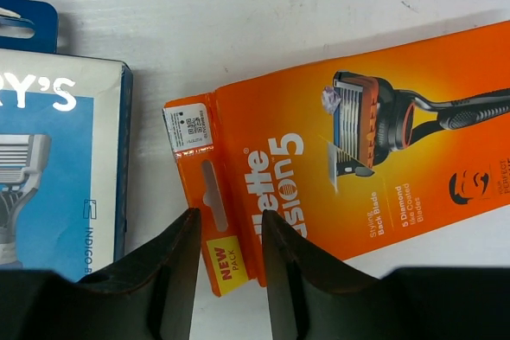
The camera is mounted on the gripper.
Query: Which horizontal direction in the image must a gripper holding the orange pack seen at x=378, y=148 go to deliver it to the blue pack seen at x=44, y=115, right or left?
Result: Left.
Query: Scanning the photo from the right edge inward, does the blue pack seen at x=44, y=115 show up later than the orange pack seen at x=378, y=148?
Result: Yes.
